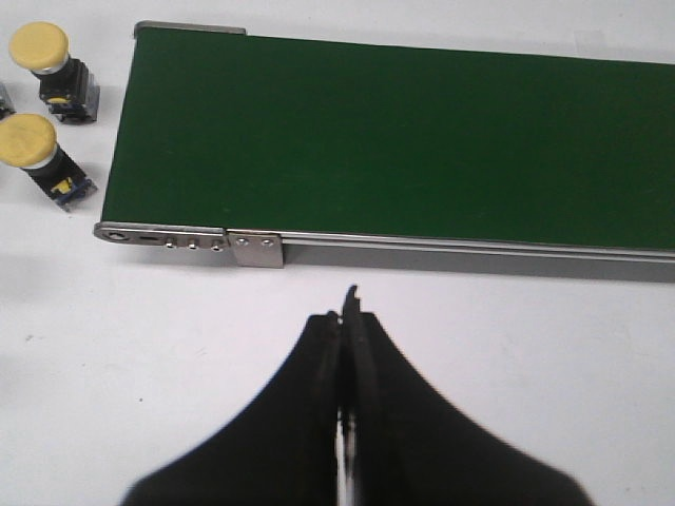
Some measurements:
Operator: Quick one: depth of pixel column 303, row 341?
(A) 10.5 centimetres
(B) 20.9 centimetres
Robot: (A) 10.5 centimetres
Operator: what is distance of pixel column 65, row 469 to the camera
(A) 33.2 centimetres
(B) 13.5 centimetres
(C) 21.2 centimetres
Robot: (A) 33.2 centimetres
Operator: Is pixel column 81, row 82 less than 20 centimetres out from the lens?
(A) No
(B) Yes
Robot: (A) No
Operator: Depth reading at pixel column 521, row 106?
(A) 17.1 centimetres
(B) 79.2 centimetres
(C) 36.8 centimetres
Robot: (C) 36.8 centimetres
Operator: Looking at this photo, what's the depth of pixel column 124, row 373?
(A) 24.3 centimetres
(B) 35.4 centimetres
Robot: (B) 35.4 centimetres
